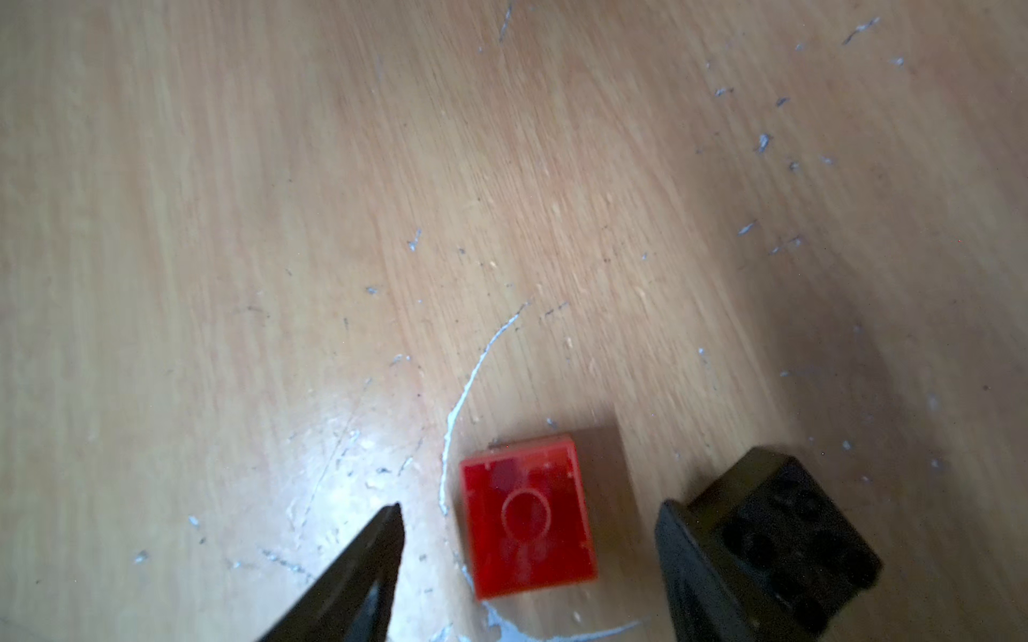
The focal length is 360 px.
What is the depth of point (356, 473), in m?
0.12
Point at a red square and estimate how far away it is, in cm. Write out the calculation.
Pixel: (530, 536)
Opposite edges: (466, 527), (585, 506)
Apparent size = √((585 − 466)² + (527 − 506)²) = 121 px
Actual size ≈ 3.2 cm
Depth = focal length × actual size / apparent size = 360 × 3.2 / 121 = 9.5 cm
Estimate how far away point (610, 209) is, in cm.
13.4
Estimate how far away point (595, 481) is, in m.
0.12
